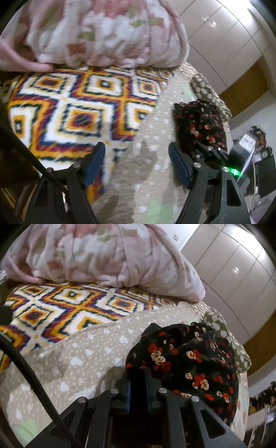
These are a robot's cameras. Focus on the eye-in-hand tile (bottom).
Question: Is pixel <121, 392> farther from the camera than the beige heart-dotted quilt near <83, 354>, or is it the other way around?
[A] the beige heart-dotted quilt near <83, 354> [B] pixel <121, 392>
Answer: A

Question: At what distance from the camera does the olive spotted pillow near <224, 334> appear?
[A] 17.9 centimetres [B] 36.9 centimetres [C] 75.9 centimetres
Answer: B

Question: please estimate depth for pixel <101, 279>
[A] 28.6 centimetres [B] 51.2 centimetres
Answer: A

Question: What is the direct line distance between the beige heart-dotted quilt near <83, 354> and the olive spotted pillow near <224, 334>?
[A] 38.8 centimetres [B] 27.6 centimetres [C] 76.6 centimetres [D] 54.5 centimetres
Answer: D

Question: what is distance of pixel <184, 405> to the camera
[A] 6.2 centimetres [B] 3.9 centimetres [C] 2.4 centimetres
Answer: A

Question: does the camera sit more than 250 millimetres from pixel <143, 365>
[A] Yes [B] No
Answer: B

